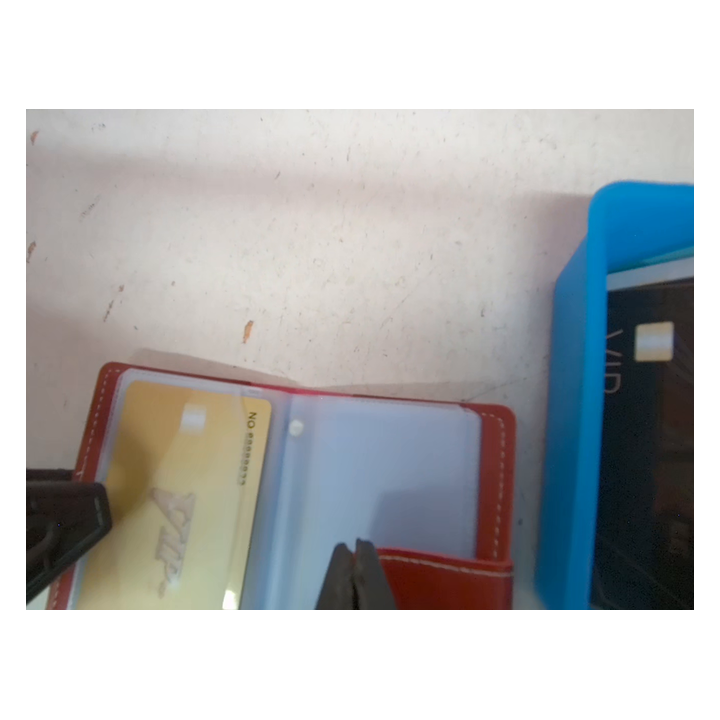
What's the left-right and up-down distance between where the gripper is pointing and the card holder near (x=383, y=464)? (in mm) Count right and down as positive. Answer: (12, -10)
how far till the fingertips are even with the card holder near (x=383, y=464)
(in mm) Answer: 24
